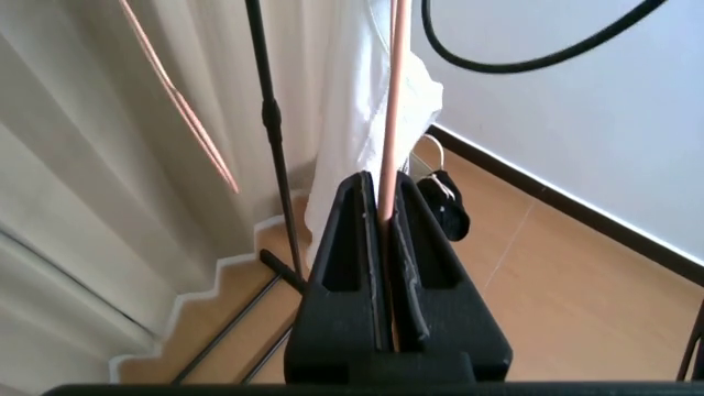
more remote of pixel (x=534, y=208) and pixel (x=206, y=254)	pixel (x=534, y=208)
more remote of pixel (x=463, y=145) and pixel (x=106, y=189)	pixel (x=463, y=145)
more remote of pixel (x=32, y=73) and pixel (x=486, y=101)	pixel (x=486, y=101)
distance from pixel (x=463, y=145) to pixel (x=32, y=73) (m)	1.61
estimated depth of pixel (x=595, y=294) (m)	1.39
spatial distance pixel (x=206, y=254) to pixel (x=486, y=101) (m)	1.29
